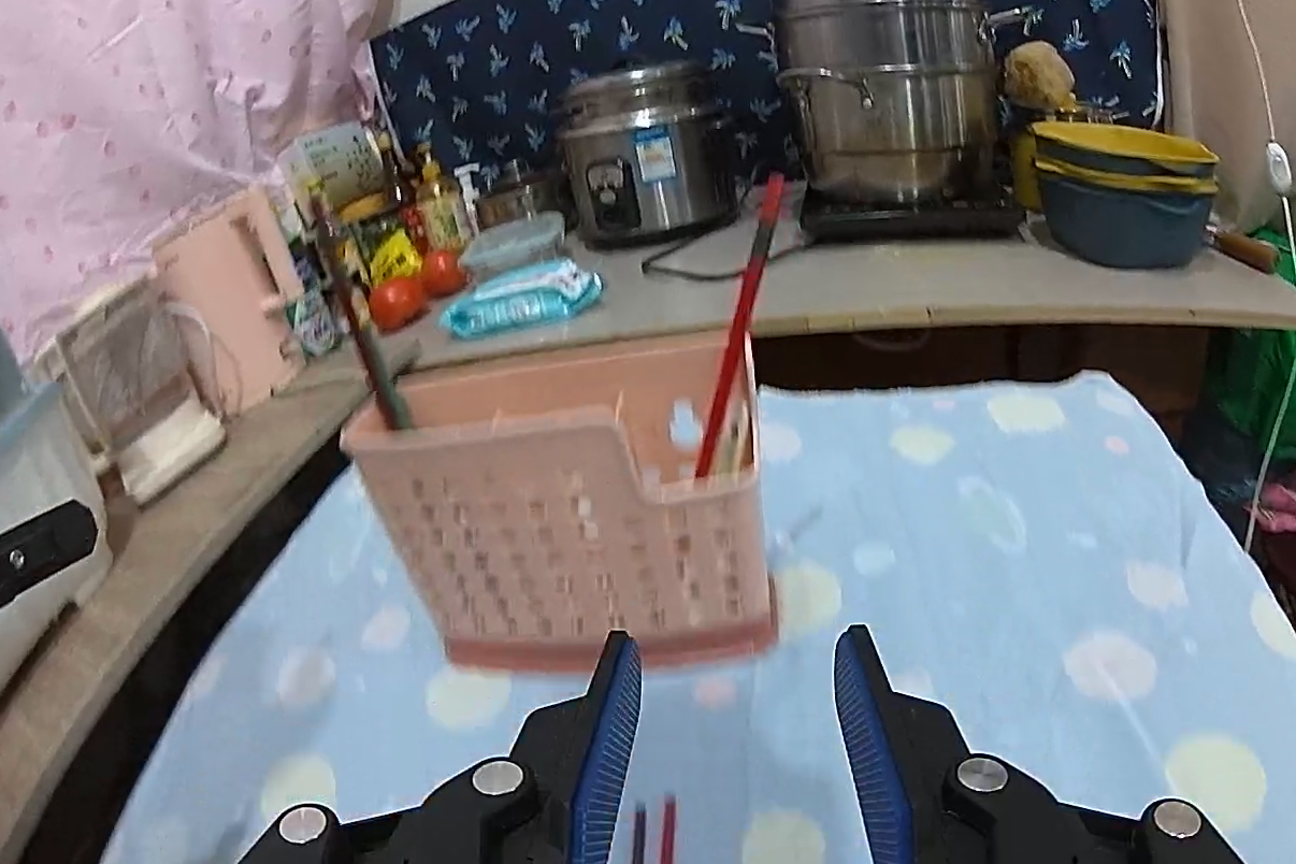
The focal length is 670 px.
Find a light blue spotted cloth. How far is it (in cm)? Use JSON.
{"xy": [1028, 551], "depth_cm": 35.5}
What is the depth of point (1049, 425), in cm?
45.5
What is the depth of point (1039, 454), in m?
0.43
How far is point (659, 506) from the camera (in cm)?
27.6
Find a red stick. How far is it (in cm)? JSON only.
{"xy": [670, 814], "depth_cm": 25.8}
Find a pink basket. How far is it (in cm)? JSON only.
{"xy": [545, 513], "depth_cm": 27.4}
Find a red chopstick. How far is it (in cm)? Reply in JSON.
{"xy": [742, 308], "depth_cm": 28.8}
